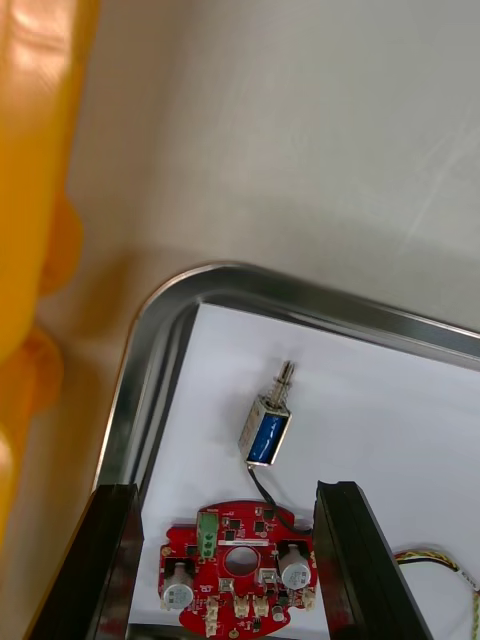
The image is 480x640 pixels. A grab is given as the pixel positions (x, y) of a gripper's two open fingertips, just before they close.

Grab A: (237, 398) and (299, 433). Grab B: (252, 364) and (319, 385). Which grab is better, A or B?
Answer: A

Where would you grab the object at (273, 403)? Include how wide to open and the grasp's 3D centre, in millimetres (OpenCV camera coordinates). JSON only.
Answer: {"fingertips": [[231, 404], [303, 421]], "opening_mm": 38, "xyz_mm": [19, 51, 194]}

